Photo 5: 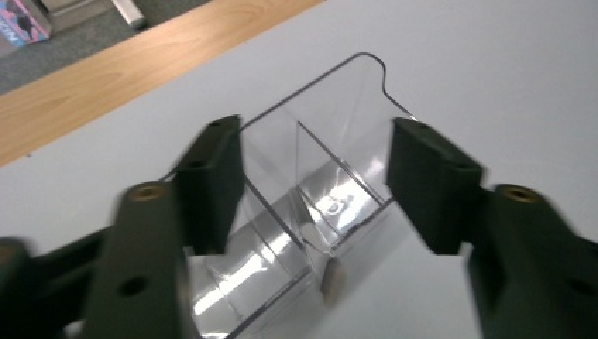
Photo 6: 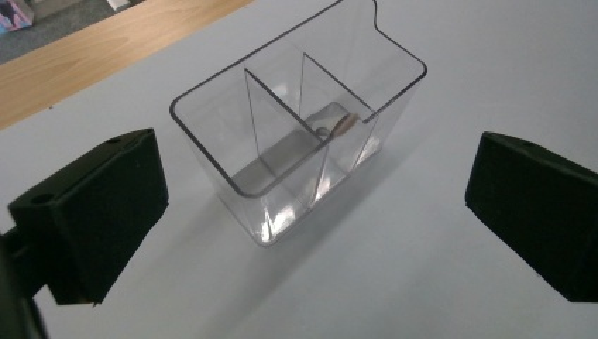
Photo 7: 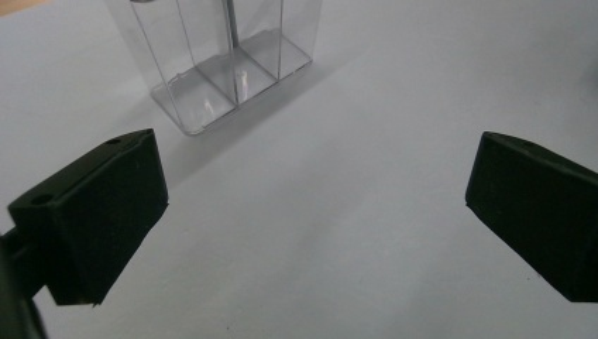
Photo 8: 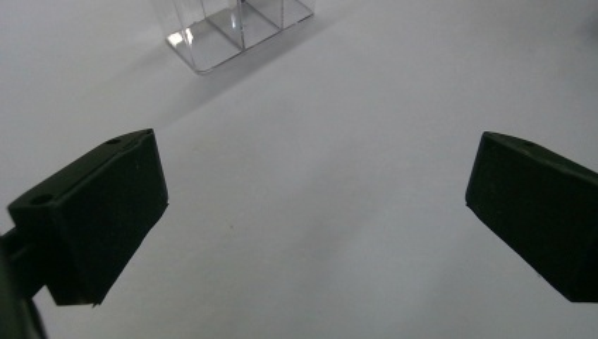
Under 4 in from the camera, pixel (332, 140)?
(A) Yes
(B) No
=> (B) No
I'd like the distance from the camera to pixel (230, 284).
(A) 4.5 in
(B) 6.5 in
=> (B) 6.5 in
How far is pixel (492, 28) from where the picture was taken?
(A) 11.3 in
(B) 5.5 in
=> (A) 11.3 in
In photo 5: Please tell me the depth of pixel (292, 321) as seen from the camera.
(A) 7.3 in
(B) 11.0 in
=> (A) 7.3 in
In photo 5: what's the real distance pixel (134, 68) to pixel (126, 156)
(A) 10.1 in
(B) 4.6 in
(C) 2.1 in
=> (B) 4.6 in
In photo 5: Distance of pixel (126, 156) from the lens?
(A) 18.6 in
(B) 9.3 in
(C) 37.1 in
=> (B) 9.3 in
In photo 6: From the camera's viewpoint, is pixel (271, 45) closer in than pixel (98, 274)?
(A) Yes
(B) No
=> (B) No
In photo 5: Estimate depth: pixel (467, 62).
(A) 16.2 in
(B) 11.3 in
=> (B) 11.3 in
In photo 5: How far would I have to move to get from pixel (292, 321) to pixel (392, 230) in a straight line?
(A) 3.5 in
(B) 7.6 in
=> (A) 3.5 in
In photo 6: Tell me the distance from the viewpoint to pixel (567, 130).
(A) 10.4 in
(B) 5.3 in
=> (A) 10.4 in
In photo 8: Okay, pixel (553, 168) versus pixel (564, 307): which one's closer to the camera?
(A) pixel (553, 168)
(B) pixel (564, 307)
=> (A) pixel (553, 168)
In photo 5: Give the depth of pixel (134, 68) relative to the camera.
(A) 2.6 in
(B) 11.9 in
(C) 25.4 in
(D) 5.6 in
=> (B) 11.9 in
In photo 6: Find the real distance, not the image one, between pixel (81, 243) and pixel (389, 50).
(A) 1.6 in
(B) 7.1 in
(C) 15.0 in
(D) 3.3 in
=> (B) 7.1 in
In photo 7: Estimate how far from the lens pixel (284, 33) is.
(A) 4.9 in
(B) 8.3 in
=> (B) 8.3 in
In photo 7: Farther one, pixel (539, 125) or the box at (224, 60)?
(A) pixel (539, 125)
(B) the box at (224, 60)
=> (A) pixel (539, 125)
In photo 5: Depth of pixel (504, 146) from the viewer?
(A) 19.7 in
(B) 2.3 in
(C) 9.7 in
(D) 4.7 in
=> (C) 9.7 in
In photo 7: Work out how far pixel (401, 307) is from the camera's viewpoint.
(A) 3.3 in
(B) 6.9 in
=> (B) 6.9 in
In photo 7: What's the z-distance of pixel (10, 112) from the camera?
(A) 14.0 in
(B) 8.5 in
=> (B) 8.5 in
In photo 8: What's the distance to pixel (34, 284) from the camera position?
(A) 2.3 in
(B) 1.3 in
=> (A) 2.3 in
